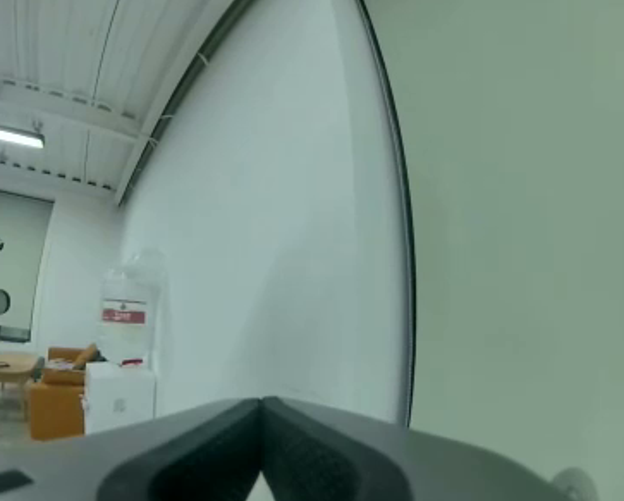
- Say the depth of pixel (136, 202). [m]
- about 2.45 m
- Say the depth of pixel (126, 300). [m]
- about 0.96 m
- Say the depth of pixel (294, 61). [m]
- about 0.68 m
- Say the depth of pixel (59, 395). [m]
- about 1.02 m
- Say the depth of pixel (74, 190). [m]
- about 3.15 m
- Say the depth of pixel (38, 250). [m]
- about 2.68 m
